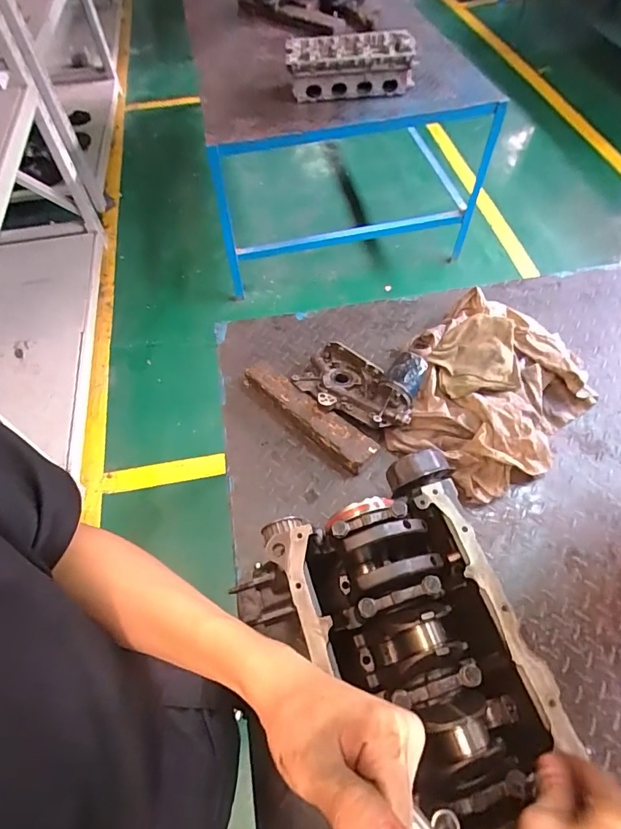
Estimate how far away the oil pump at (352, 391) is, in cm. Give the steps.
Edge pixels: (291, 376), (424, 376)
Real size ≈ 27.6 cm
Size in the image = 424 − 291 = 133 px
Focal length ≈ 450 px
Distance = focal length × real size ÷ size in the image = 450 × 27.6 ÷ 133 = 93.4 cm
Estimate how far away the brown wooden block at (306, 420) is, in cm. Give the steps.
Edge pixels: (244, 372), (368, 461)
Real size ≈ 31.7 cm
Size in the image = √((368 − 244)² + (461 − 372)²) = 153 px
Distance = focal length × real size ÷ size in the image = 450 × 31.7 ÷ 153 = 93.2 cm
